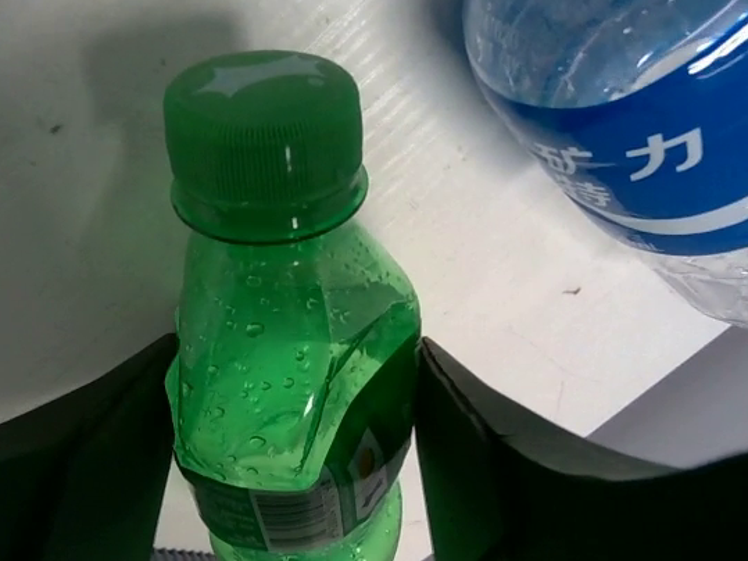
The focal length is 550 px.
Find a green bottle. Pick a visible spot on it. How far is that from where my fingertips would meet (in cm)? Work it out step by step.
Where the fingertips would meet: at (297, 346), depth ≈ 14.9 cm
Green bottle: at (290, 382), depth ≈ 9.8 cm
Ahead = object depth − fingertip depth = 9.8 − 14.9 = -5.1 cm
Right of the fingertips ≈ 0.1 cm
Down from the fingertips ≈ 0.1 cm
Total distance = √(ahead² + right² + down²) = √((-5.1)² + 0.1² + 0.1²) = 5.1 cm
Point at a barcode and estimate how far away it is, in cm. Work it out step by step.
Position in the image: (297, 521)
Opposite edges: (261, 527), (339, 502)
Apparent span = √((339 − 261)² + (527 − 502)²) = 82 px
True span ≈ 1.7 cm
Depth = focal length × true span ÷ apparent span = 550 × 1.7 ÷ 82 = 11.4 cm
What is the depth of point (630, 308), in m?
0.254
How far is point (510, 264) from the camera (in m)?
0.190
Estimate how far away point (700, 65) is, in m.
0.079
